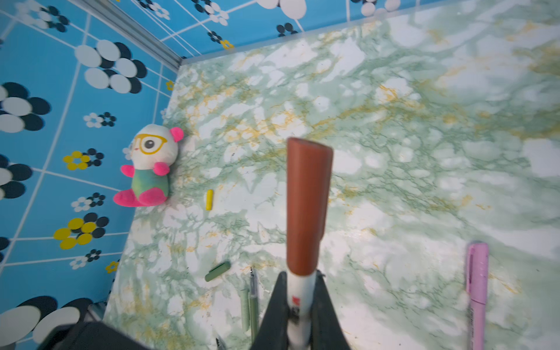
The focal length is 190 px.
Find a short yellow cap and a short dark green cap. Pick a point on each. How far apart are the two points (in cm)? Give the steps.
Short yellow cap: at (209, 199), depth ≈ 42.0 cm
Short dark green cap: at (218, 271), depth ≈ 36.4 cm
Offset across the image ≈ 12.7 cm
Depth offset = 42.0 - 36.4 = 5.6 cm
Total distance = √(offset across the image² + depth offset²) = √(12.7² + 5.6²) = 13.9 cm
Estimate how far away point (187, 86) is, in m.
0.568
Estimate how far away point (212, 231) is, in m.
0.406
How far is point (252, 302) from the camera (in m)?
0.322
